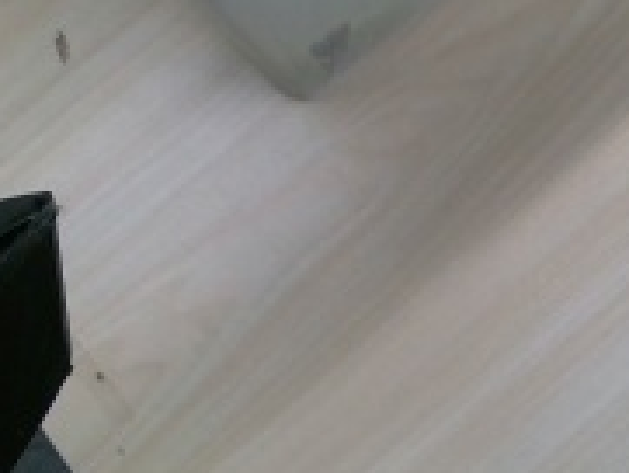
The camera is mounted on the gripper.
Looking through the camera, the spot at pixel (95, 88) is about 35.0 centimeters away.
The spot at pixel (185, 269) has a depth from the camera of 33.4 centimeters.
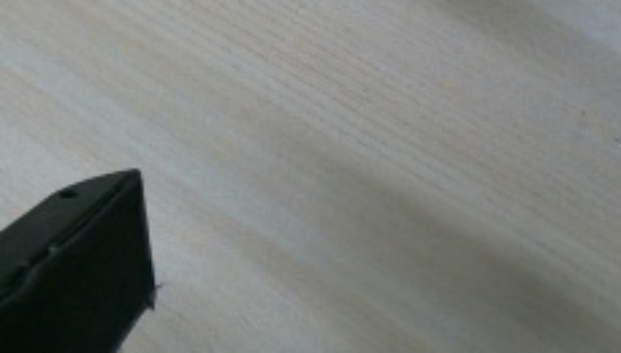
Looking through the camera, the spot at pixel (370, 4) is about 14.2 centimeters away.
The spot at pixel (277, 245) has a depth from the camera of 14.2 centimeters.
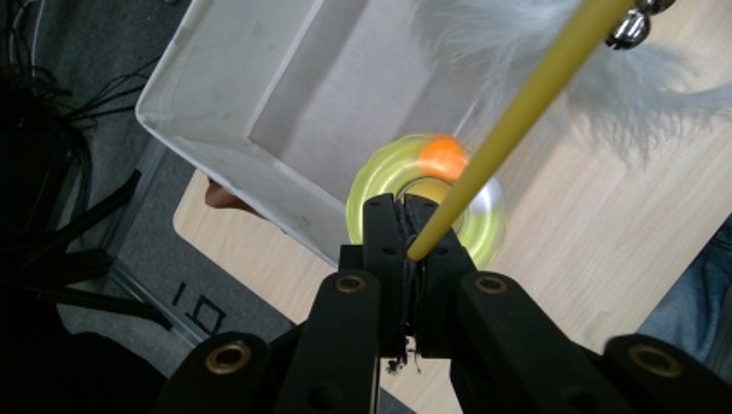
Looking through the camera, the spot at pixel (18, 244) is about 118.4 centimeters away.
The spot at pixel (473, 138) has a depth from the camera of 45.6 centimeters.
